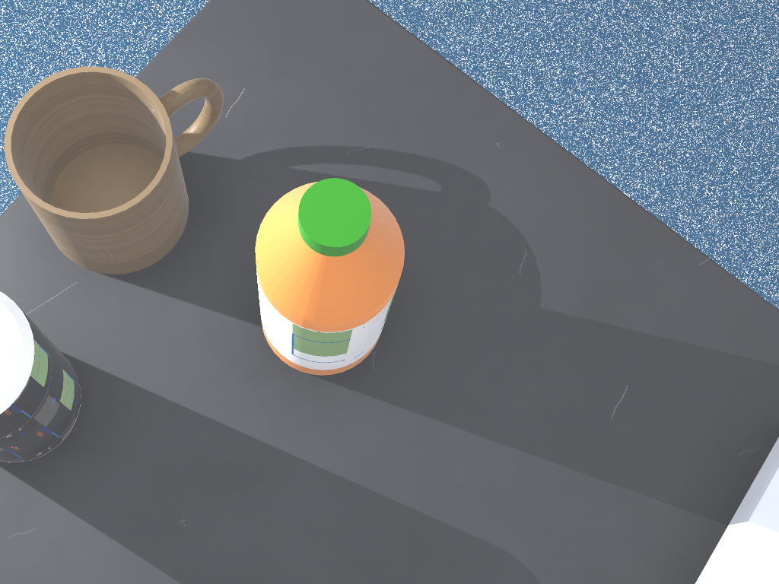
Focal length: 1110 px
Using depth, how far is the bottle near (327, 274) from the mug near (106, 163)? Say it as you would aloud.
twenty-one centimetres
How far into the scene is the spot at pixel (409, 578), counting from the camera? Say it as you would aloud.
fifty-nine centimetres
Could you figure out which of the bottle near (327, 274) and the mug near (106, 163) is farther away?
the mug
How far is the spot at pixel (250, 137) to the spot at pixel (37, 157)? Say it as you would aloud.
twelve centimetres
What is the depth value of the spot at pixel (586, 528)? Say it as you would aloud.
sixty centimetres
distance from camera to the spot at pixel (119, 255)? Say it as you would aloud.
fifty-eight centimetres
